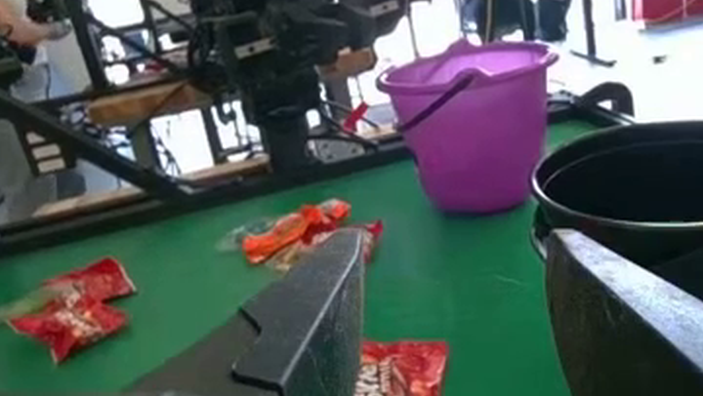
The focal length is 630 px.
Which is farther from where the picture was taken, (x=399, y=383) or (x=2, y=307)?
(x=2, y=307)

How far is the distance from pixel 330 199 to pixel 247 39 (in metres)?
0.20

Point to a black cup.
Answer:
(698,209)

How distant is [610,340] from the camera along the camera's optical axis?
0.262 feet

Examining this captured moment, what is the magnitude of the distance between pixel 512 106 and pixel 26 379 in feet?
1.35

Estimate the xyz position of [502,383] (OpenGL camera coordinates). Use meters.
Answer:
(0.084, -0.102, -0.351)

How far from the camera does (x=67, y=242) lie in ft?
2.42

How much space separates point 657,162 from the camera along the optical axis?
1.226 ft

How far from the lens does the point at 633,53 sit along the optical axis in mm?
3934

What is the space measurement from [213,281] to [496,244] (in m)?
0.24

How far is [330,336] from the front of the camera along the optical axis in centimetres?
7.9

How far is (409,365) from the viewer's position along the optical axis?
377mm

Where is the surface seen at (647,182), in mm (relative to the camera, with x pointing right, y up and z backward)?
(184, 10, -379)

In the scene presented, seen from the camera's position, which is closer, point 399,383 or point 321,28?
point 399,383

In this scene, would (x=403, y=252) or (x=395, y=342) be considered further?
(x=403, y=252)

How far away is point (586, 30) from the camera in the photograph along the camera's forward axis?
3728mm

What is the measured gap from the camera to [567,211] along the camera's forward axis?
283 mm
